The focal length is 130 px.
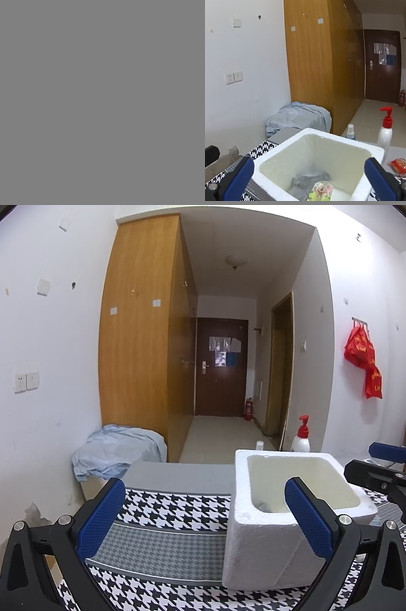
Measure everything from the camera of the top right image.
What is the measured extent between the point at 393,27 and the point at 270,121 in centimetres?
377.5

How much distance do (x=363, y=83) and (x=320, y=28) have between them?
2.530 meters

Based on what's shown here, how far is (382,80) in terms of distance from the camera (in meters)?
3.232

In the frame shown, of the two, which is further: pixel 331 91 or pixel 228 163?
pixel 331 91

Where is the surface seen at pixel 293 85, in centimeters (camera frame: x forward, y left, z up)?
(169.9, 15.6, 19.5)

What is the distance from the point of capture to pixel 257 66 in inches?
49.84

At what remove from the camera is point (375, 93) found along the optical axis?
341.6 centimetres

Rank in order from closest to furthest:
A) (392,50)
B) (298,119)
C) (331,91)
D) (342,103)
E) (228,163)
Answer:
1. (228,163)
2. (298,119)
3. (331,91)
4. (342,103)
5. (392,50)

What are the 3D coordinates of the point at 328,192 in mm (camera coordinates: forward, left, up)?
(210, -46, -176)

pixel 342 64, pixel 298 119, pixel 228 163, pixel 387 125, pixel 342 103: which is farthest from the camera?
pixel 342 103

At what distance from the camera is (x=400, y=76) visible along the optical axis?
2896 mm

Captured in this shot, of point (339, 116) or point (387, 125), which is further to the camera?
point (339, 116)

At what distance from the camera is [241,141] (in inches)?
45.43

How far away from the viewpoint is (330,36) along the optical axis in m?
1.271

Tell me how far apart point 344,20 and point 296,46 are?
2.913 feet

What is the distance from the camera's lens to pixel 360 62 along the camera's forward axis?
2.785 meters

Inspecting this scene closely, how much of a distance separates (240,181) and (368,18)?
415.2cm

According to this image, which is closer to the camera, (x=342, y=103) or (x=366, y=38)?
(x=342, y=103)

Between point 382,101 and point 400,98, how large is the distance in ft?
1.830

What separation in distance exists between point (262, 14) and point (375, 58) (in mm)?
3101

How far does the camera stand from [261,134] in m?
1.371

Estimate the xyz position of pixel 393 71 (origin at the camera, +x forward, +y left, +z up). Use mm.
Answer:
(2985, -2347, 885)

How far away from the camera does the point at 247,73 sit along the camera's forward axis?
3.872ft
